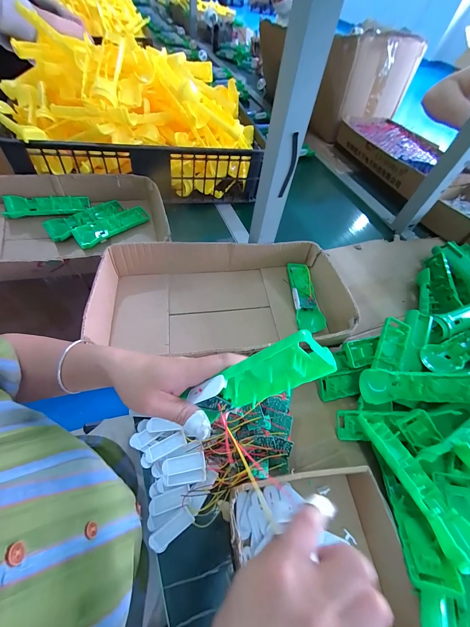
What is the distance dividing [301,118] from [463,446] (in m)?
0.45

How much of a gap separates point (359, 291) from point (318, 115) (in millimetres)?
861

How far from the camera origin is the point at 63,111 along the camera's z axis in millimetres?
490

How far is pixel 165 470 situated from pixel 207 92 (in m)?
0.86

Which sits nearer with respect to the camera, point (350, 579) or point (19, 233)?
point (350, 579)

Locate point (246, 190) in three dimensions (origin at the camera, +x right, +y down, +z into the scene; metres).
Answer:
(0.030, -0.342, 0.714)

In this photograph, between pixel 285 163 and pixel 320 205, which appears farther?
pixel 320 205

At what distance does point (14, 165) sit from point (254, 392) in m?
0.64

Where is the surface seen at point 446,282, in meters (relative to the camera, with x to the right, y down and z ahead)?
(0.448, -0.065, 0.558)

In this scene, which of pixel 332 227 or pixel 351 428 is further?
pixel 332 227

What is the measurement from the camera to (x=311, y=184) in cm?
105.5

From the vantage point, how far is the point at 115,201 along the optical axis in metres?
0.57

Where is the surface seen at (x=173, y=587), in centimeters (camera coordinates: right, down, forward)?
(-7.3, 32.2, 28.8)

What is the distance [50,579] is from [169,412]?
0.14m

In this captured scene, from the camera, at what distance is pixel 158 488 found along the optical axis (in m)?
0.33

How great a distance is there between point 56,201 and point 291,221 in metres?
0.98

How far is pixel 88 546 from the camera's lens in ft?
0.67

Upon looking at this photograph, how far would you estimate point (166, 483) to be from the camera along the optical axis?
32.3cm

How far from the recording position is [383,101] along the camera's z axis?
998 millimetres

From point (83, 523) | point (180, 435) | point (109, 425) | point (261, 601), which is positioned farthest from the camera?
point (109, 425)

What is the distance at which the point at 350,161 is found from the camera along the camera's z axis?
968 millimetres

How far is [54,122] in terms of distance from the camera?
50.5 cm

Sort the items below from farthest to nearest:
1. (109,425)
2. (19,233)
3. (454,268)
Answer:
(454,268), (19,233), (109,425)
